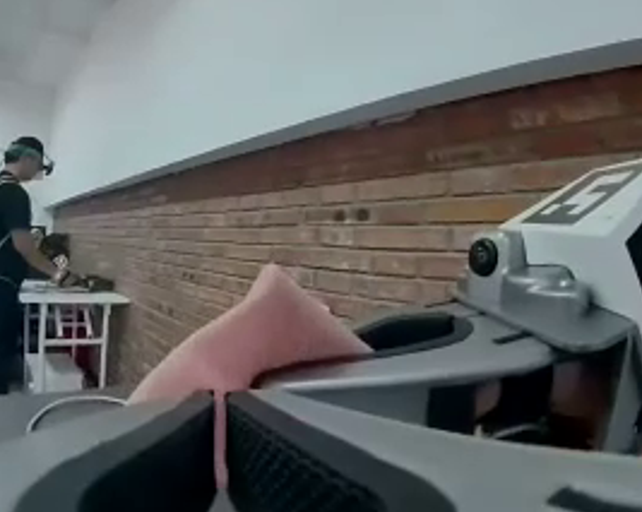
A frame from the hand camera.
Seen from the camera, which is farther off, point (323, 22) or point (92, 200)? point (92, 200)
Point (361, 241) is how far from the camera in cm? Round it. 95
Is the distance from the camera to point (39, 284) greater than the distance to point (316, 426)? Yep
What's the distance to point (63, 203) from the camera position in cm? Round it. 294
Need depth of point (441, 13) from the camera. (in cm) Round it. 65
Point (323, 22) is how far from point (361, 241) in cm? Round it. 58
